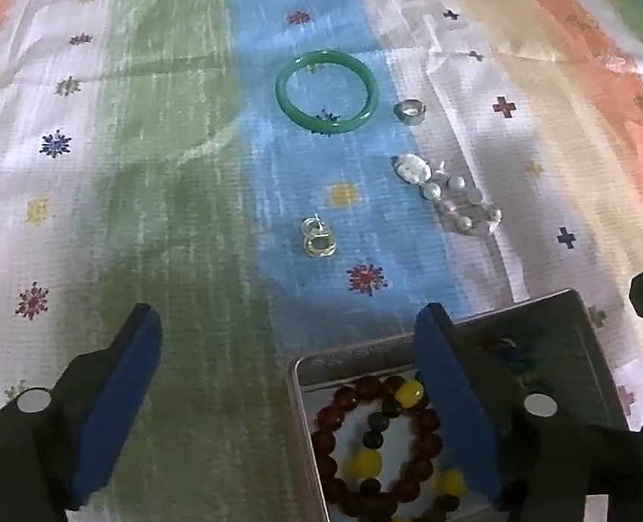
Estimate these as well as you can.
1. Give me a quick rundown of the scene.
A two-fingered gripper with blue pads is over a striped cloth with several pieces of jewelry lying on it. A green bangle, small shiny rings and a clump of pale beads are out on the fabric. A grey open container near the gripper holds dark red, black and yellow beads.
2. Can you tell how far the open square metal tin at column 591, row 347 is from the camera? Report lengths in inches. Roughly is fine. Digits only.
7
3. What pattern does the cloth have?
Wide colored stripes with small flower-like and cross motifs.
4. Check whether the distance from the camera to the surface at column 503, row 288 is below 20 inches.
yes
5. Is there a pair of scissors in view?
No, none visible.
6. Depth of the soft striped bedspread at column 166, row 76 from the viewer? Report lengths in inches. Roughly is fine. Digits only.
12
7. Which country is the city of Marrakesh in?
Marrakesh is in Morocco.
